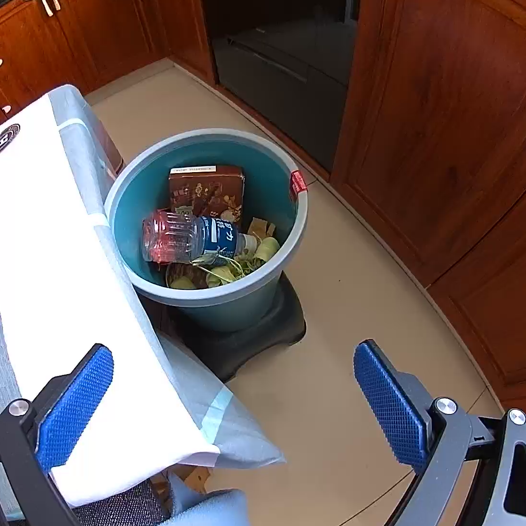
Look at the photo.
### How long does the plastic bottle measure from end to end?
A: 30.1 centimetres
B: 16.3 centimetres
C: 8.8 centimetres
B: 16.3 centimetres

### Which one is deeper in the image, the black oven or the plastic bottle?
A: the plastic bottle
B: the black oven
B: the black oven

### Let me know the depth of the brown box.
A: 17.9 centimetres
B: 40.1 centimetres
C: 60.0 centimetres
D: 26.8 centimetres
B: 40.1 centimetres

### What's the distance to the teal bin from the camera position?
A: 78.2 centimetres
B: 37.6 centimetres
B: 37.6 centimetres

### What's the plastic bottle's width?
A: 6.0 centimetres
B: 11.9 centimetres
A: 6.0 centimetres

